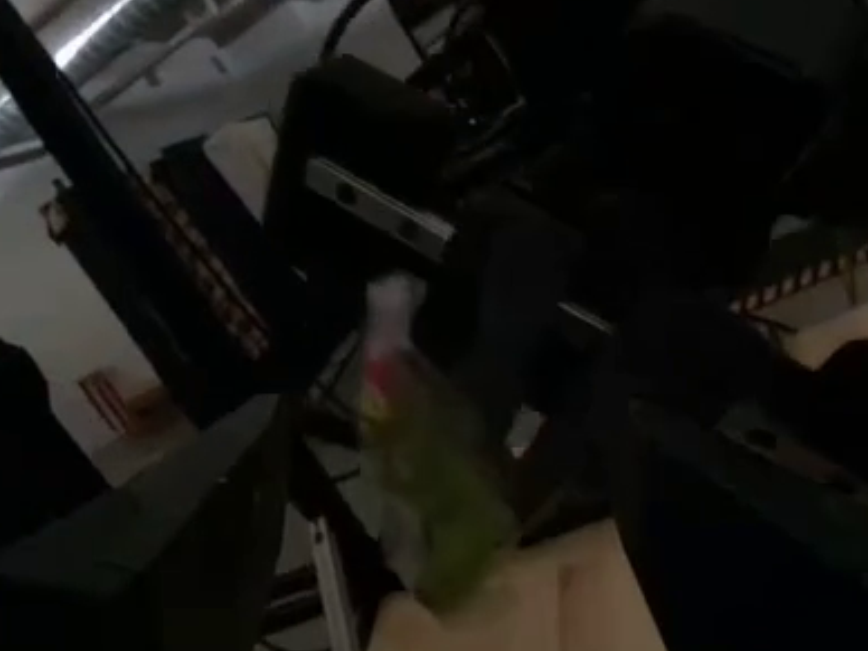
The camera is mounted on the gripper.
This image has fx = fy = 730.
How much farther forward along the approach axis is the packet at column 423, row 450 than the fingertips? about 0.011 m
